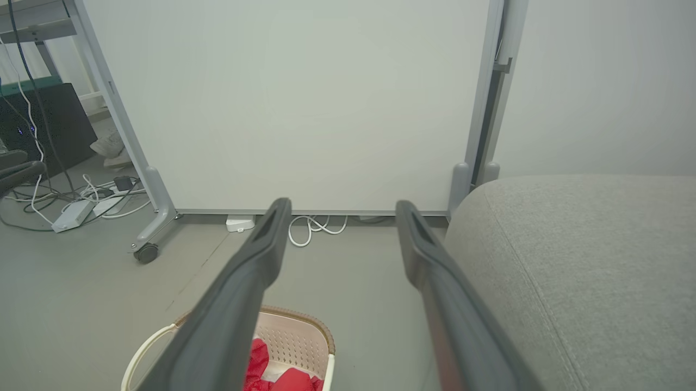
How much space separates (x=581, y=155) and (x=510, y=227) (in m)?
0.553

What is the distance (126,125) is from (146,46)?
26.0 centimetres

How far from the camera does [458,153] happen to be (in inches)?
28.53

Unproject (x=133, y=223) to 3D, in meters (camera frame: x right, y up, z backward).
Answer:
(-0.835, -0.118, -1.030)

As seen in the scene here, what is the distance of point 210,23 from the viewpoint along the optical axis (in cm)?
62.5

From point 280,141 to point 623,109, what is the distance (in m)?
0.878

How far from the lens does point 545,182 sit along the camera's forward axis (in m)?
0.405

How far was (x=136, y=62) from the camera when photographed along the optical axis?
69.0 cm

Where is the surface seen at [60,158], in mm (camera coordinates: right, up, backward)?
(-1695, 210, -1508)

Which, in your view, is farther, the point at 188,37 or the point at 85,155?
the point at 85,155

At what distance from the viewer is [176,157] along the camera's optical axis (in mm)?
829

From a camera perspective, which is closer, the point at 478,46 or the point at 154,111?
the point at 478,46

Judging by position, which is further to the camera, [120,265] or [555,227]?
[120,265]

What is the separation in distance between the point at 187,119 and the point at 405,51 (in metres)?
0.621

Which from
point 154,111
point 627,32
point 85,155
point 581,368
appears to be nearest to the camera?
point 581,368

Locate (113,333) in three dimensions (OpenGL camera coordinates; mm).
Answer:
(-563, -342, -621)

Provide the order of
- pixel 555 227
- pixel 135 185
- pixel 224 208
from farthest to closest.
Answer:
pixel 135 185 > pixel 224 208 > pixel 555 227

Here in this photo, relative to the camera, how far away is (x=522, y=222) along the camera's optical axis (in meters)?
0.339

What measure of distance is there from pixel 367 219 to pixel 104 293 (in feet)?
2.670

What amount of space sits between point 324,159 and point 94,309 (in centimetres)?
74.6

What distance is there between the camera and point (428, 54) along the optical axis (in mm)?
610

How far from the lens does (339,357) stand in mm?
547

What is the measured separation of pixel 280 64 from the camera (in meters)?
0.657
